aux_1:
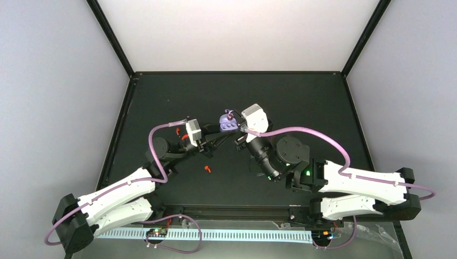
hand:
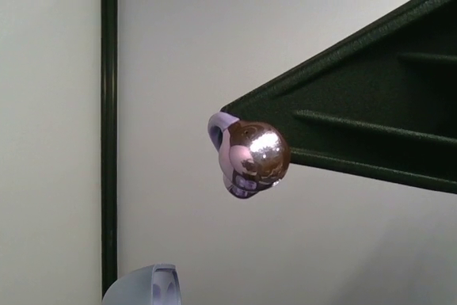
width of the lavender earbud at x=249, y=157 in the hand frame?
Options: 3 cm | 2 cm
2 cm
